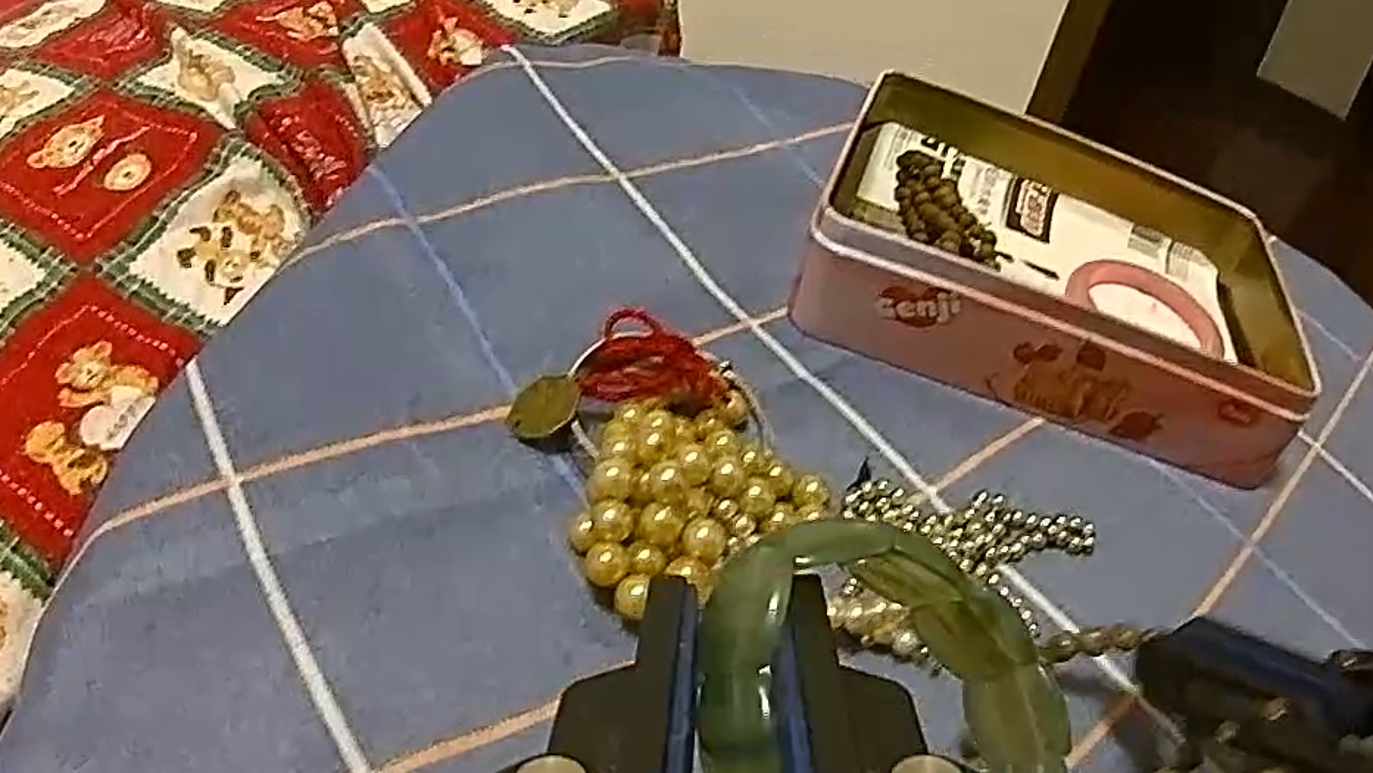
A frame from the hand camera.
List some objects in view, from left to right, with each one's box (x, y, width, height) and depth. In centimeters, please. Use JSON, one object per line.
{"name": "gold pearl necklace", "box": [567, 387, 267, 236], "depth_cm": 21.9}
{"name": "red string bracelet", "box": [572, 306, 156, 99], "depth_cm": 26.9}
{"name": "pink tin box", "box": [790, 74, 530, 412], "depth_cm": 29.7}
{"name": "silver bead necklace", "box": [829, 476, 298, 197], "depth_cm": 25.6}
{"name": "dark bead bracelet", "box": [895, 150, 104, 115], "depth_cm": 35.3}

